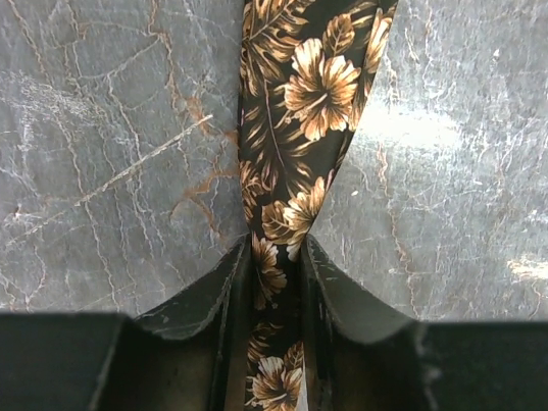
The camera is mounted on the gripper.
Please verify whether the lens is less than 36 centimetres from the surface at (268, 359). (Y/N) Y
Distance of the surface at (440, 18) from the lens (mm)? 117 millimetres
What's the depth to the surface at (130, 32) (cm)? 11.6 centimetres
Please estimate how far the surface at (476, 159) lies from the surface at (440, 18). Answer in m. 0.050 metres
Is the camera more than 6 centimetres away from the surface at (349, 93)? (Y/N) Y
